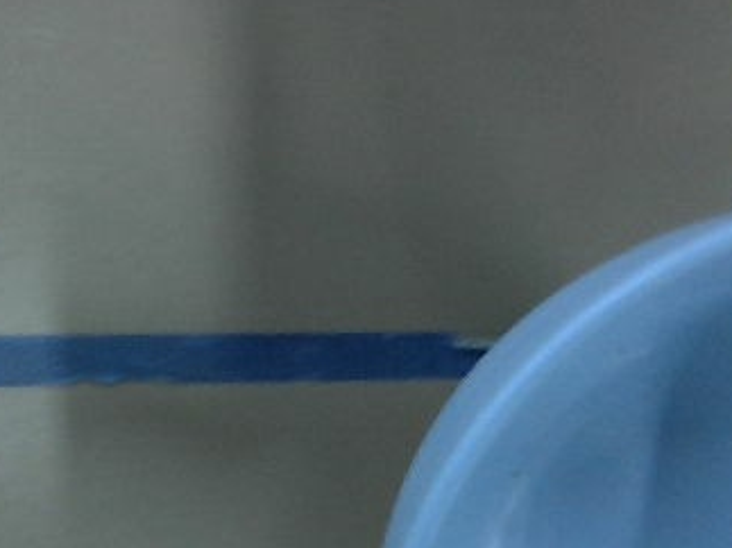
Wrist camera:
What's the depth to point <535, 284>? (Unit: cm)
21.9
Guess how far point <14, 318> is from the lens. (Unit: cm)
19.6
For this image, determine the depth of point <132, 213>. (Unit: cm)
19.9
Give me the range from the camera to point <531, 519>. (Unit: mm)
173
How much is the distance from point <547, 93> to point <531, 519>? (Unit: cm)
8.7
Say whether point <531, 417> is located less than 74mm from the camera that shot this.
No.
